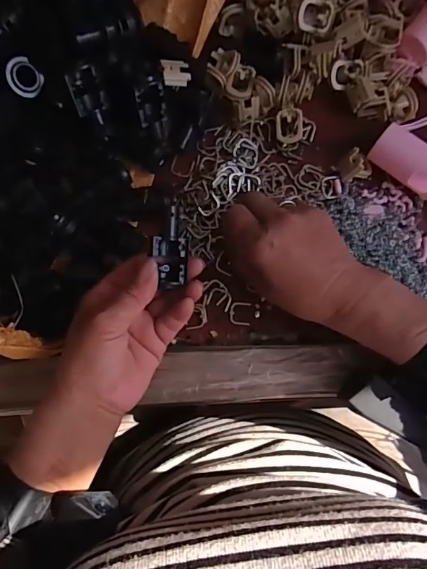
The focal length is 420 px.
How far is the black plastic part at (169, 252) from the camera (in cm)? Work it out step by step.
Opposite edges: (169, 204), (169, 290)
True span ≈ 5.7 cm
Span in the image = 290 - 204 = 86 px
Distance from the camera = focal length × true span / span in the image = 420 × 5.7 / 86 = 27.8 cm
